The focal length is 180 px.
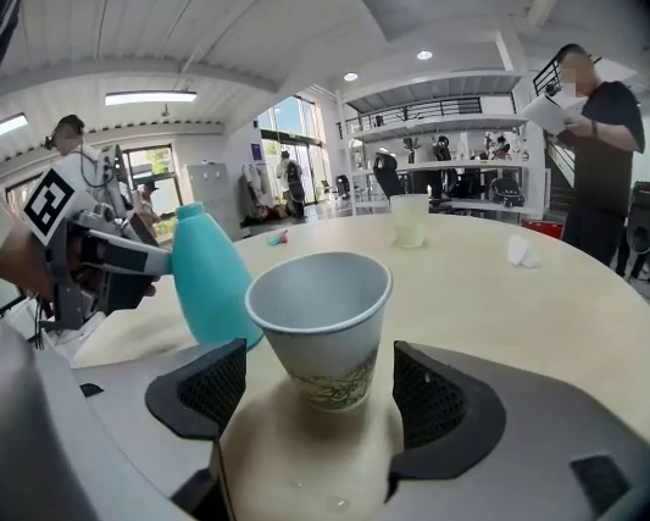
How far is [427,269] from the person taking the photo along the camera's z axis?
0.27 meters

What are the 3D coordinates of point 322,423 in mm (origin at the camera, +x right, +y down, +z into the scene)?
(0, 104, 96)

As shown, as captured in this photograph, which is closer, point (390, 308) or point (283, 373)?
point (283, 373)

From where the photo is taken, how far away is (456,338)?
141 millimetres

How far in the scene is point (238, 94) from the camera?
2403 mm

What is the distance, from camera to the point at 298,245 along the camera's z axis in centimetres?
48.2

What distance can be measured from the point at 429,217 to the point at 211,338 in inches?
26.56

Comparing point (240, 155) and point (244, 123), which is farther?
point (240, 155)

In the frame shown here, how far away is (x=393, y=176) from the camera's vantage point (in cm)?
145.6

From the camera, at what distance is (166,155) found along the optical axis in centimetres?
281.9

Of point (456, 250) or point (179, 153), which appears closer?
point (456, 250)

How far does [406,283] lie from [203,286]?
0.772 feet

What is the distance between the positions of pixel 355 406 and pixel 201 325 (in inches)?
5.52

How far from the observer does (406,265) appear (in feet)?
0.95

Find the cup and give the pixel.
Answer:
(322,323)

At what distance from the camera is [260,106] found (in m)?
2.75

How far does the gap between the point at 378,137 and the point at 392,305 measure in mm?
2354

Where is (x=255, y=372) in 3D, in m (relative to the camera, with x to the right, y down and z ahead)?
(-0.058, 0.096, 0.137)
